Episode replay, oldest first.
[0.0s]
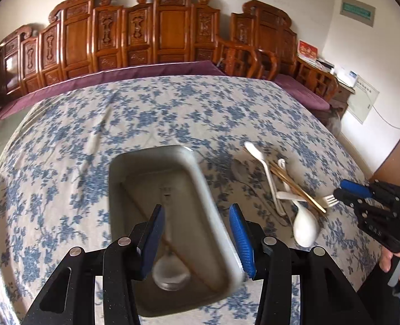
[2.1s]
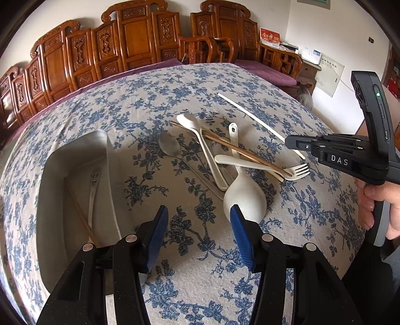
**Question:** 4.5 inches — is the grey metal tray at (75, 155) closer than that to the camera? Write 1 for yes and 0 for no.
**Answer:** 0

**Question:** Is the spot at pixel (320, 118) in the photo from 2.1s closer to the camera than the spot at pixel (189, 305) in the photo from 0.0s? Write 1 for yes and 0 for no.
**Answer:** 0

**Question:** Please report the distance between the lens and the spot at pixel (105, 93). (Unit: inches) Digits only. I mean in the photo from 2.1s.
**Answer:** 15.2

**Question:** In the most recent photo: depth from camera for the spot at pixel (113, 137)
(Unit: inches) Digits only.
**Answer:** 10.0

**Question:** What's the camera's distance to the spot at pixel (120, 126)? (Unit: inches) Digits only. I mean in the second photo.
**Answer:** 10.8

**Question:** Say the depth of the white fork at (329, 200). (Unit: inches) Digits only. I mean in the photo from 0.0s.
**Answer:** 10.4

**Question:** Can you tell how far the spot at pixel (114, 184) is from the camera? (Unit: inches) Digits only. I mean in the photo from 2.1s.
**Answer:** 5.8

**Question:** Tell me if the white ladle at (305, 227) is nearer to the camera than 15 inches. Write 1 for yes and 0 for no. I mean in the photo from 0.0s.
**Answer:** 1

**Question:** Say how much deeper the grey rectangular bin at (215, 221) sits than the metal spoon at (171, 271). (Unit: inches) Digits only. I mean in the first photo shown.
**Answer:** 1.3

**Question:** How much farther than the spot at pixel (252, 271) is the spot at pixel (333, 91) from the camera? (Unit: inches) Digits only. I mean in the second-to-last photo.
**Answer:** 35.0

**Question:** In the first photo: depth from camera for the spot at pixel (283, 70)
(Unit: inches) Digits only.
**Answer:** 51.1

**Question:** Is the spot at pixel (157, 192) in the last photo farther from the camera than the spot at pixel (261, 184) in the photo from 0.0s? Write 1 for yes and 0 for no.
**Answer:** 0

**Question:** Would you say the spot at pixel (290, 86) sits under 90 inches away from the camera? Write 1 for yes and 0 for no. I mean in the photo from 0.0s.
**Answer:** 1

